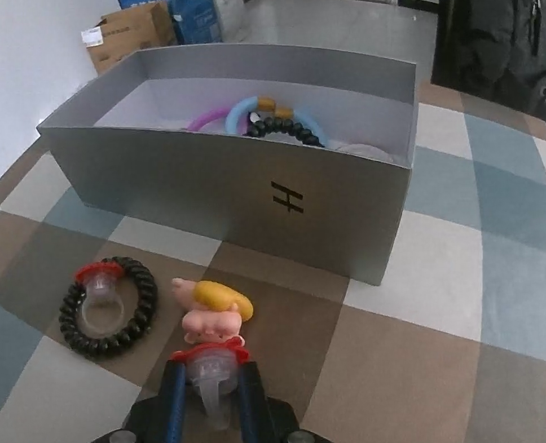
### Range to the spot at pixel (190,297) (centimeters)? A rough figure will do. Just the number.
13

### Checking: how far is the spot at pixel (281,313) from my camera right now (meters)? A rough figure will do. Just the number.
0.14

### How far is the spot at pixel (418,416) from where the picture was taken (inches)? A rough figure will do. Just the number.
4

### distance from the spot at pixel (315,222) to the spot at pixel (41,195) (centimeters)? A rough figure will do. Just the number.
20

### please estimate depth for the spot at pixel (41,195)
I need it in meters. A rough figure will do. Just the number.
0.21

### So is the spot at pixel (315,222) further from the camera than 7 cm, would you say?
yep

